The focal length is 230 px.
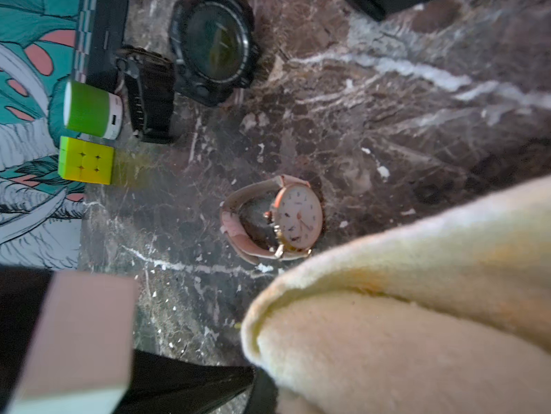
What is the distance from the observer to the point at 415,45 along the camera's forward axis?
98 millimetres

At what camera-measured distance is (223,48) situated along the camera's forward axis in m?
0.15

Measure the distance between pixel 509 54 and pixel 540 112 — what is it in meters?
0.02

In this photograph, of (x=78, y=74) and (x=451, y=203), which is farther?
(x=78, y=74)

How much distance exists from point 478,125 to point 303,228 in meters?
0.08

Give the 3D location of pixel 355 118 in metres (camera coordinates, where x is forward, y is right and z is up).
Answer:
(0.113, 0.039, 0.039)

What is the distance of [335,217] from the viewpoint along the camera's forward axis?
11.8cm

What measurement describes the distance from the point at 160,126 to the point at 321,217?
0.601 ft

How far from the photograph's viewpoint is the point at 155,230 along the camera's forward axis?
256mm

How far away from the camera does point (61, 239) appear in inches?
20.26

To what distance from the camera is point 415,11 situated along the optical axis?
0.322 feet

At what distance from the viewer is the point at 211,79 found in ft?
0.49

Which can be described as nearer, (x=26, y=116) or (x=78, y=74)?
(x=78, y=74)

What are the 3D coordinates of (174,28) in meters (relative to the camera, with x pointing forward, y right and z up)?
(0.131, -0.055, 0.090)

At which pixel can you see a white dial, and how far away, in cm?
(298, 216), 11.2 cm

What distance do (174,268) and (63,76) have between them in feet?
1.66

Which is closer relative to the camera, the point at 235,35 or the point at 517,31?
the point at 517,31

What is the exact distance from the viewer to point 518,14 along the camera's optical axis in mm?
78
